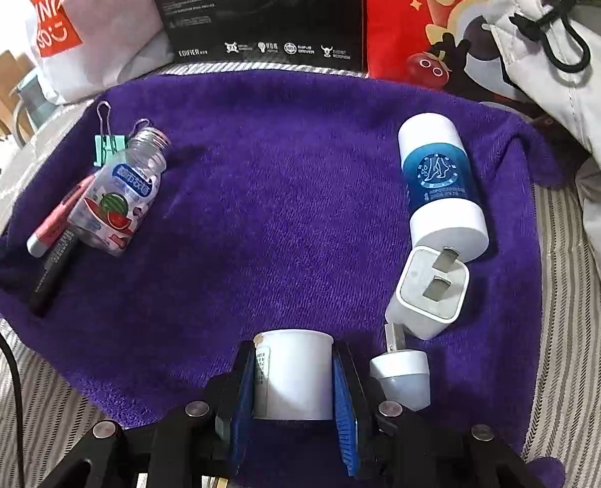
[INFO] estimated 3D distance, the purple towel at 287,191 to the spot at pixel 50,265: 0.16m
[INFO] real distance the spot at pixel 457,164 to the spot at pixel 552,178: 0.10m
[INFO] camera range to the purple towel at 287,191: 0.17m
[INFO] the spot at pixel 259,158 observed depth: 0.19m
[INFO] the spot at pixel 164,296 depth value: 0.15m
[INFO] camera depth of the spot at pixel 552,178: 0.15m
